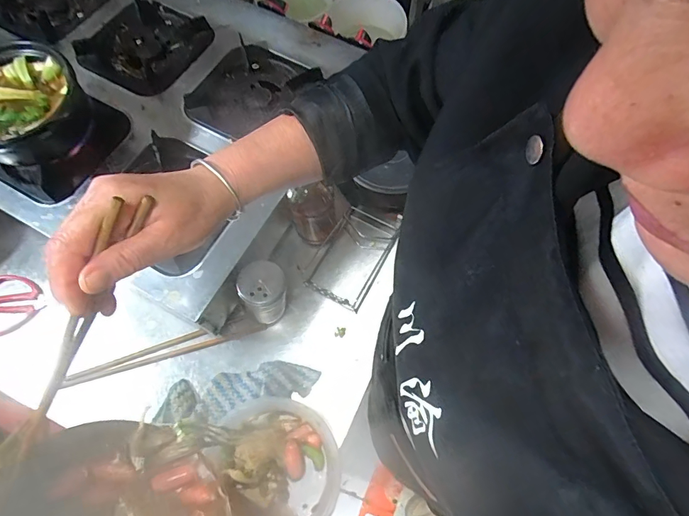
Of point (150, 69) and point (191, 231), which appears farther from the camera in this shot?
point (150, 69)

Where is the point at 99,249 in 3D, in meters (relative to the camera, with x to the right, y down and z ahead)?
(-0.151, -0.005, 0.253)

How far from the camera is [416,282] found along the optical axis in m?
0.28

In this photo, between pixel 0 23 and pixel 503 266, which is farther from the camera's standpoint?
pixel 0 23

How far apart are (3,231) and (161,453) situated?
54.5cm

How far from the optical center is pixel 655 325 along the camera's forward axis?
0.559ft

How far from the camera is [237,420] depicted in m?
0.52

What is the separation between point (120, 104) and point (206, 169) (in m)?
0.42

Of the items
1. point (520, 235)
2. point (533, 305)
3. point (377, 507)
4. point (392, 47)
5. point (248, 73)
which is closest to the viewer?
point (533, 305)

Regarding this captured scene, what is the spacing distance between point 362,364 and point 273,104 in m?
0.42

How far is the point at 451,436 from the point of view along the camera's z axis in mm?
234

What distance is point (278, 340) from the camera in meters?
0.63

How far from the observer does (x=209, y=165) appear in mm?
323

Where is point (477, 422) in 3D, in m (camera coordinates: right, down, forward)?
(0.071, 0.088, 0.219)

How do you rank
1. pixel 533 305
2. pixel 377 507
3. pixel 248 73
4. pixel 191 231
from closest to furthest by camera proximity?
1. pixel 533 305
2. pixel 191 231
3. pixel 248 73
4. pixel 377 507

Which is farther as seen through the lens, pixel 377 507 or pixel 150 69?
pixel 377 507

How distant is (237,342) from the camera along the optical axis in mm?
623

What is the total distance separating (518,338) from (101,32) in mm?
795

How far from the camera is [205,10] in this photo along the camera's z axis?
27.21 inches

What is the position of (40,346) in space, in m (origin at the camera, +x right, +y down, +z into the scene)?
(-0.457, 0.133, 0.618)

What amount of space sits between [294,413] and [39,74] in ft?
1.91

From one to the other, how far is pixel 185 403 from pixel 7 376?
0.28 m

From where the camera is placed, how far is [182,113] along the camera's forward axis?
0.64 metres
